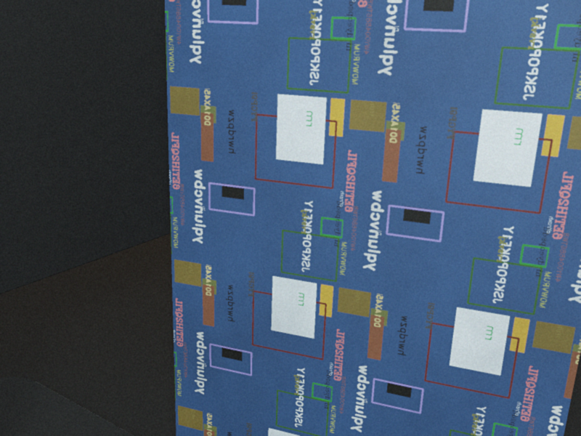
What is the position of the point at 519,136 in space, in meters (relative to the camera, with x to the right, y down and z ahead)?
(0.086, -0.031, 0.229)

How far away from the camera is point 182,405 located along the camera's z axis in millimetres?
320

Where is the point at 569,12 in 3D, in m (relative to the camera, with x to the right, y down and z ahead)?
(0.097, -0.071, 0.213)

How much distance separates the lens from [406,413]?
27.8 centimetres

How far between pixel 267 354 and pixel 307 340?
23mm

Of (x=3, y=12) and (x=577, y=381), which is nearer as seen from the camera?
(x=3, y=12)

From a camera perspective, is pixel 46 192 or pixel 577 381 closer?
pixel 46 192

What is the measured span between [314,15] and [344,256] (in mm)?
100

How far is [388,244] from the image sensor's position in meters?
0.258

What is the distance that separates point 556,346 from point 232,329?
14.4 cm

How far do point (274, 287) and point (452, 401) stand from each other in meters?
0.093

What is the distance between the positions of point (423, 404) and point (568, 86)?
14.7cm

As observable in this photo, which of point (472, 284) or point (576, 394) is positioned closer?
point (472, 284)

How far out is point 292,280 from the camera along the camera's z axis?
0.911ft

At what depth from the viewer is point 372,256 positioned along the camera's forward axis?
26.2 cm

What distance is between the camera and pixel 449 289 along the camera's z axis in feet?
0.836

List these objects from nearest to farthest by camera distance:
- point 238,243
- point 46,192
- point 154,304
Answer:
point 238,243 → point 46,192 → point 154,304

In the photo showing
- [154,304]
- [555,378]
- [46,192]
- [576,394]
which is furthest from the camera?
[154,304]

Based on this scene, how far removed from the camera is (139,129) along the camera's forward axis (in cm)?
37.2

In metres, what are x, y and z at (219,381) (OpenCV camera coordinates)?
(-0.036, 0.082, 0.307)

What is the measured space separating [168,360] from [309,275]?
0.777 ft

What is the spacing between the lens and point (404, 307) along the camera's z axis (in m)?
0.263

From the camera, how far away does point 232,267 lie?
0.286 meters
